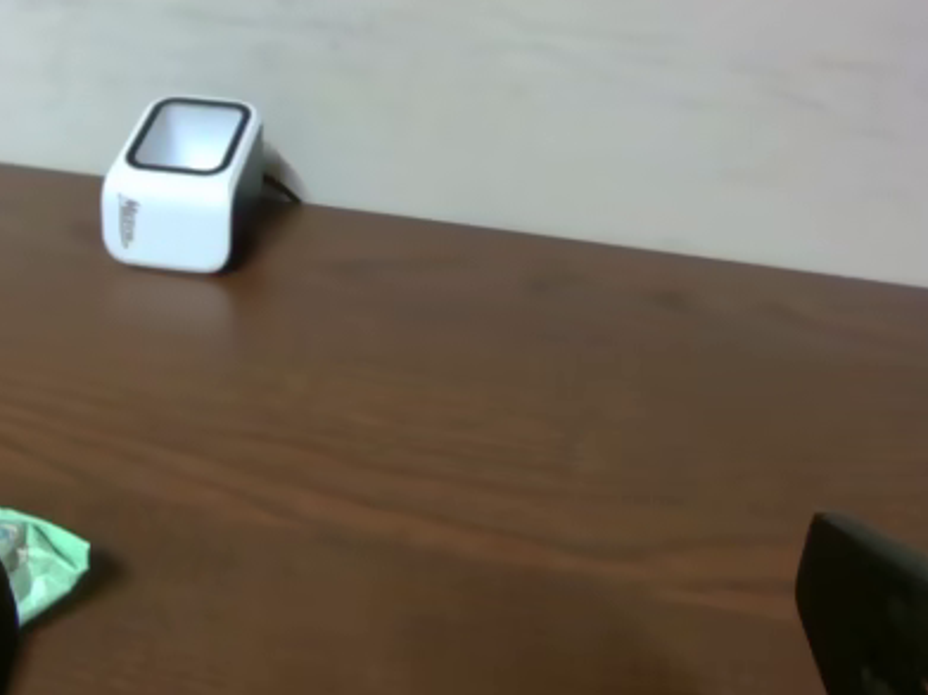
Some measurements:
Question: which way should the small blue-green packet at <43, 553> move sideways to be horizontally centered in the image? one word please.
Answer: right

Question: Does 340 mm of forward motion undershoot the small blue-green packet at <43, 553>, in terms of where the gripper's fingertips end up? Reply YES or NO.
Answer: NO

